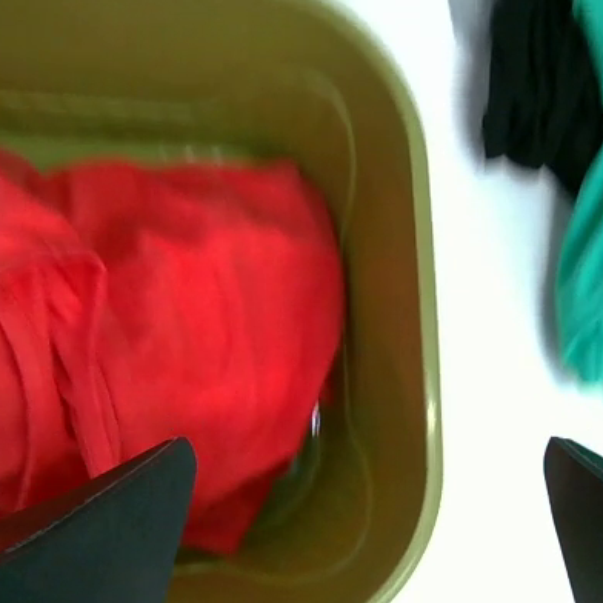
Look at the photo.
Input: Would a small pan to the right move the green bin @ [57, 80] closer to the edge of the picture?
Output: yes
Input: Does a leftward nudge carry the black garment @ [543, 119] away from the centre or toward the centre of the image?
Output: toward the centre
